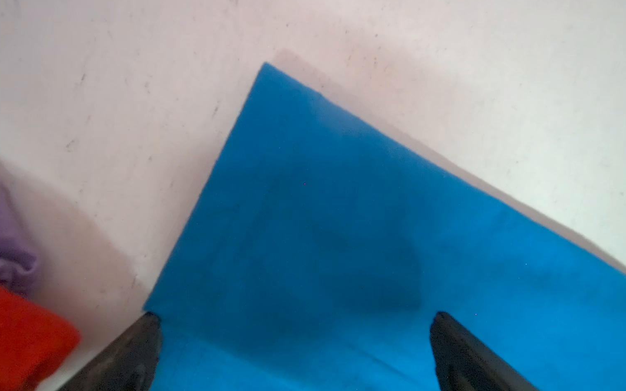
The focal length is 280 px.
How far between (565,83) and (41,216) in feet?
0.675

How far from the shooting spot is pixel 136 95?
0.294 ft

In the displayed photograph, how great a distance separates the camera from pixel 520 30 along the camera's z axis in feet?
0.376

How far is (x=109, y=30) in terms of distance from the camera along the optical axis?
86mm

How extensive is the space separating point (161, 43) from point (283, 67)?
43mm

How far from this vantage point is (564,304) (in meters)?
0.129

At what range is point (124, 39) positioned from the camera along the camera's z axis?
0.087 metres

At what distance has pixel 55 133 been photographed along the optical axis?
8.6 cm

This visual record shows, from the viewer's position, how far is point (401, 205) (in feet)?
0.363

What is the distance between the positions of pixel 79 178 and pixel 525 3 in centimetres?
18.1

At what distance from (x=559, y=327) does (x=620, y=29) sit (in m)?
0.122

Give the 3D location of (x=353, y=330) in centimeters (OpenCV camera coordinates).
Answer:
(1.5, 4.9, 11.4)

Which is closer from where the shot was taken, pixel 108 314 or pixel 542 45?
pixel 108 314

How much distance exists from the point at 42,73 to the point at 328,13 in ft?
0.329

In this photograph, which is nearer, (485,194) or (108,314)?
(108,314)

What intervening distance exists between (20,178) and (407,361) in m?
0.154

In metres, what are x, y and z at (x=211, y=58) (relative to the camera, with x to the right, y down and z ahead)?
(-0.036, -0.046, 0.093)

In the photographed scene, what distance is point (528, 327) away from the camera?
12.8 centimetres

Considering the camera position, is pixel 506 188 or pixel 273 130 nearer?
pixel 273 130

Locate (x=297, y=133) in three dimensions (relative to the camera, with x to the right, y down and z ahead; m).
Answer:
(-0.006, -0.021, 0.100)

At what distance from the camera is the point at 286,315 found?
0.108m
